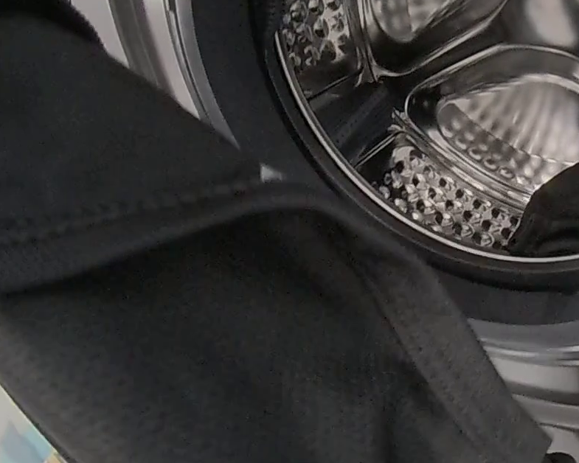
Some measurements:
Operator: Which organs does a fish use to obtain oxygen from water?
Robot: A fish typically uses its gills to obtain oxygen from water.
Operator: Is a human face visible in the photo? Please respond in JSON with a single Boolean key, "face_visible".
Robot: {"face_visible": false}
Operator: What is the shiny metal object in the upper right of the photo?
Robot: A washing machine drum
Operator: Estimate the distance between the camera and the shiny perforated steel drum at pixel 482,25. Give it in centimeters. Format: JSON
Robot: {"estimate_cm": 37}
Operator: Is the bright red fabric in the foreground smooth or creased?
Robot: The fabric in the foreground is not bright red; it is black or very dark grey.
Operator: Can you tell how far the surface at 335,25 is from the camera (centimeters)? Format: JSON
Robot: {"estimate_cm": 47}
Operator: Distance between the surface at 546,388 and the shiny perforated steel drum at pixel 482,25 please
Give it in centimeters. Format: JSON
Robot: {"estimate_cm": 37}
